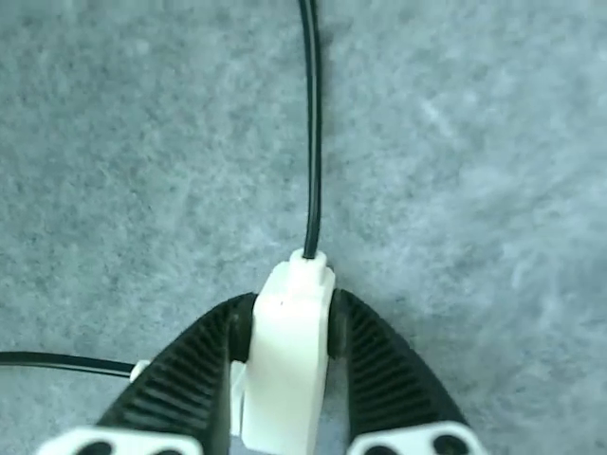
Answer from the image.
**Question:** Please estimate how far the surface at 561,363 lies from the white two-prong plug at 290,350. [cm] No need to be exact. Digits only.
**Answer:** 7

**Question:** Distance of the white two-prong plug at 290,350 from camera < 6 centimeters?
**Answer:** no

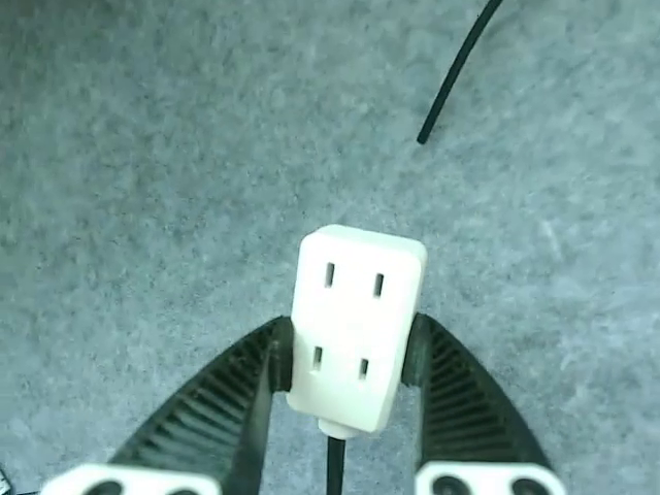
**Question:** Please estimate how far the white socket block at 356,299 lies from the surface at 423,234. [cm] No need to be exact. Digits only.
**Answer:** 6

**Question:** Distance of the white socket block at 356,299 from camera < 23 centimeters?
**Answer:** yes

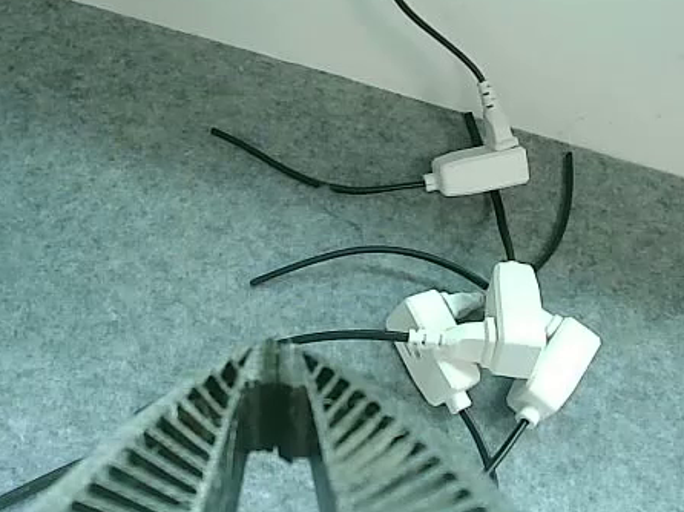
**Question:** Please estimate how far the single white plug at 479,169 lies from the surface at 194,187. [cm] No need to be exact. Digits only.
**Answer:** 16

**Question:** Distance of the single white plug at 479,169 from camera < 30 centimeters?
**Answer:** no

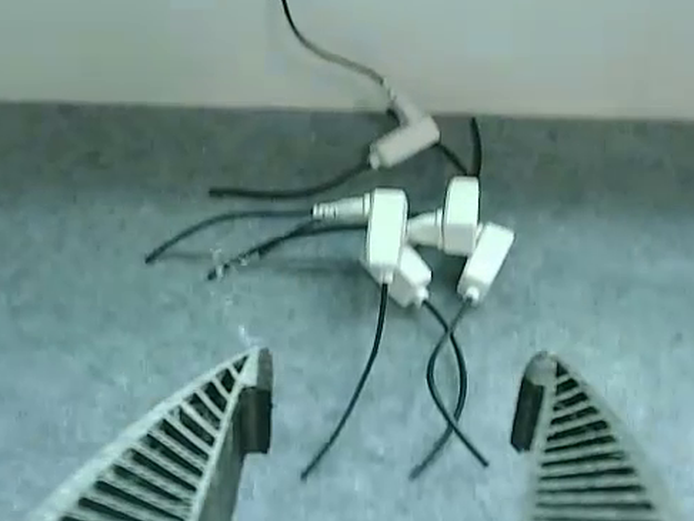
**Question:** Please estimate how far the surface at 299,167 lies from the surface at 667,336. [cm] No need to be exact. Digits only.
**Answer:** 28

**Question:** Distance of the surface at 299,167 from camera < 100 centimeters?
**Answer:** yes

